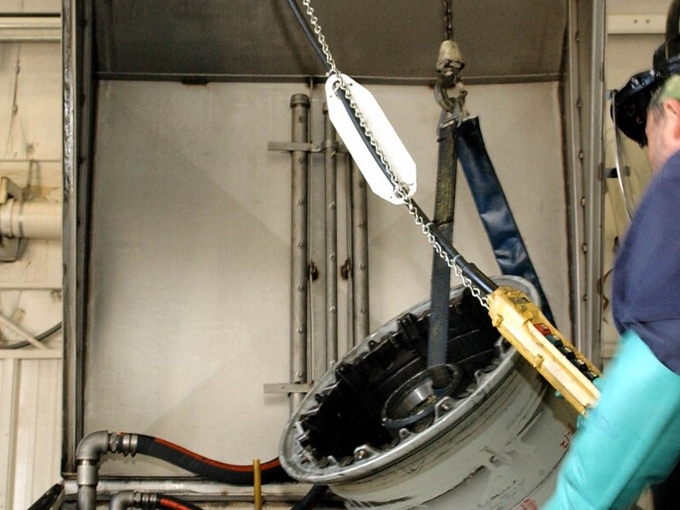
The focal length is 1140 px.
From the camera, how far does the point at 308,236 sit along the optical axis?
11.6 feet

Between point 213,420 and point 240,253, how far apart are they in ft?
1.71

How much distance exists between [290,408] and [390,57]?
3.77 feet

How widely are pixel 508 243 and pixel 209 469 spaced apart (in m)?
1.02

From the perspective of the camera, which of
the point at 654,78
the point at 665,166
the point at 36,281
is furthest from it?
the point at 36,281

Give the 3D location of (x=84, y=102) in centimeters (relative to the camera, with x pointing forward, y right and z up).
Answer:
(325, -74, 44)

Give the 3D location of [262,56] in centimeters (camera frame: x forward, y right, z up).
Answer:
(361, -25, 63)

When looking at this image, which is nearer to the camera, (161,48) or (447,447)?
(447,447)

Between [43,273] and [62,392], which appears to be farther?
[43,273]

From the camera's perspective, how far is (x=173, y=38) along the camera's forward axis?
138 inches

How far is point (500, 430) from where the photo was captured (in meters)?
2.31

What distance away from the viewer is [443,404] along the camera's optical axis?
93.8 inches

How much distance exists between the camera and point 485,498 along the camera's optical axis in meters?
2.34

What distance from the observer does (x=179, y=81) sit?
3.62 metres

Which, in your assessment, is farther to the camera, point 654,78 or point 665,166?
point 654,78

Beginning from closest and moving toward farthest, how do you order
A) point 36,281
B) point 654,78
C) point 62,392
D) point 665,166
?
point 665,166 → point 654,78 → point 62,392 → point 36,281

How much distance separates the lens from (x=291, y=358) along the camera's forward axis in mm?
3462

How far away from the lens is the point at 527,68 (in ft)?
11.9

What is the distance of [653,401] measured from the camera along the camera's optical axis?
1.37 metres

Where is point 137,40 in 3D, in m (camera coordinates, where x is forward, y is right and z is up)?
(3.50, -0.63, 0.67)

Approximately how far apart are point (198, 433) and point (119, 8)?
4.28 feet

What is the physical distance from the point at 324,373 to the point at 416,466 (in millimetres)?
885

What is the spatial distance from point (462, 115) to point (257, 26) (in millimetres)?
1013
